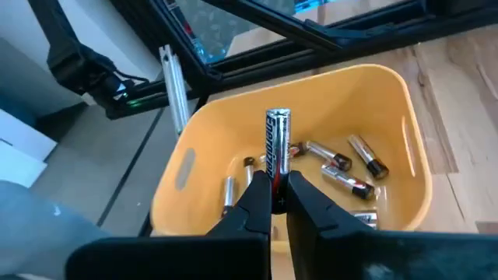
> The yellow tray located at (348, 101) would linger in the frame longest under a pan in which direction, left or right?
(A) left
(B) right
B
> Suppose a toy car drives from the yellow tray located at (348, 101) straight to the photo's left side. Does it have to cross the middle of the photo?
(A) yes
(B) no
A
